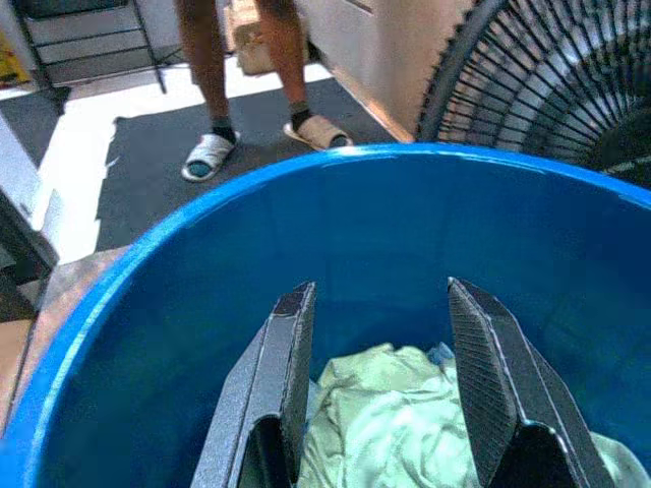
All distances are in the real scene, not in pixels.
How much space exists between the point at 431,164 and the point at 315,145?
997mm

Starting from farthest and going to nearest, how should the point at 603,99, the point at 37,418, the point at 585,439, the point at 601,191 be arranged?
1. the point at 603,99
2. the point at 601,191
3. the point at 37,418
4. the point at 585,439

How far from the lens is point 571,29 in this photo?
0.289 m

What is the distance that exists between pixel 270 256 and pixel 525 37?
0.239 metres

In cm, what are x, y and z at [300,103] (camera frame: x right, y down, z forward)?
(-8.3, -42.8, 123.9)

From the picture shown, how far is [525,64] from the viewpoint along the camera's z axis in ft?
0.989

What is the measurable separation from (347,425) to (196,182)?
100.7 centimetres

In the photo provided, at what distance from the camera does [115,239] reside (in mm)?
1027

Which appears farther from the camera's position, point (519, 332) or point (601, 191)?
point (601, 191)

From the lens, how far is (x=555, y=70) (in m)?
0.297

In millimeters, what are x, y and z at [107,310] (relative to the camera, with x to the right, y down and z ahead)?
(-92, 27, 173)

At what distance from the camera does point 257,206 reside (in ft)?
0.801

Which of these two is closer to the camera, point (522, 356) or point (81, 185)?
point (522, 356)

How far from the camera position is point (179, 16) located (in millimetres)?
1026

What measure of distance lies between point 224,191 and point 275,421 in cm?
18.6

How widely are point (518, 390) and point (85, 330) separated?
158 mm

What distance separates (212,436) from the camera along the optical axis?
0.217ft

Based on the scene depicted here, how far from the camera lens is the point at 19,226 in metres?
0.888

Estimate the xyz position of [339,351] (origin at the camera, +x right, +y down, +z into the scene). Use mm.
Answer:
(9, 87, 348)

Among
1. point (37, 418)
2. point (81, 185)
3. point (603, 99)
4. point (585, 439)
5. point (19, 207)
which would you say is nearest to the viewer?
point (585, 439)

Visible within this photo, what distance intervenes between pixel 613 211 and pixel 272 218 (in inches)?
7.56

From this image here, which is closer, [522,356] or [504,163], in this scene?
[522,356]

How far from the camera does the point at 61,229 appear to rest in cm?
105.2
